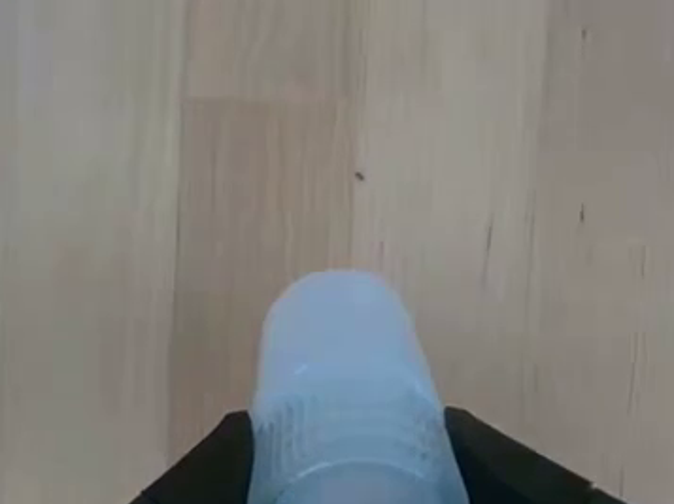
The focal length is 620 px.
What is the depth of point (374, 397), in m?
0.095
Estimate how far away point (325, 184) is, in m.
0.164
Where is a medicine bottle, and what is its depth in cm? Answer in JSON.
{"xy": [350, 438], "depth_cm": 8.8}
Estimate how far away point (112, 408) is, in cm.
17.2
